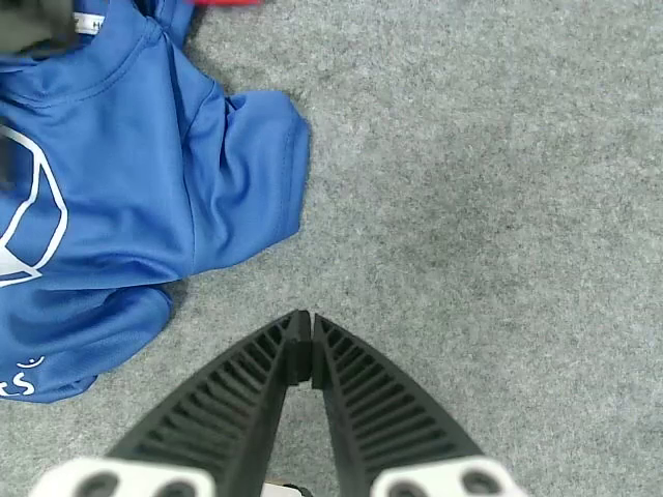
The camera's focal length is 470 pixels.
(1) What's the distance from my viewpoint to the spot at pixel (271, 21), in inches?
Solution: Its depth is about 11.3 inches.
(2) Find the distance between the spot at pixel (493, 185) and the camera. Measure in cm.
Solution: The depth is 28.7 centimeters.
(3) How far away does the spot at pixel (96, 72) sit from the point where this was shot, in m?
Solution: Maybe 0.243 meters.
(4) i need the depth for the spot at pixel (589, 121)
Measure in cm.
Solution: I'd say 29.5 centimeters.
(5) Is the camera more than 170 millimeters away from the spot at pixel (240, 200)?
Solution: yes
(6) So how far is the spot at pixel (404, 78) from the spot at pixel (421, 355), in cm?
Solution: It comes to 16.8 centimeters.
